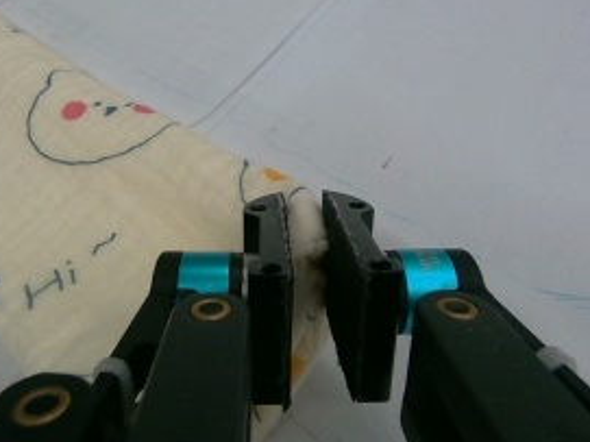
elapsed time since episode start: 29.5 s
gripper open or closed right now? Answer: Mostly closed, small gap
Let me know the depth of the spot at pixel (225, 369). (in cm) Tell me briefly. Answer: It's about 5.6 centimetres away.
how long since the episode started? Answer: It's been 29.5 s since the episode started.
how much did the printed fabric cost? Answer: Can't tell from the photo
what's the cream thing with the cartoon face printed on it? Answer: It's a piece of soft fabric, like a cloth.
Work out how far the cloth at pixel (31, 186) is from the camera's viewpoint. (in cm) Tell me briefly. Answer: 12.4 centimetres.
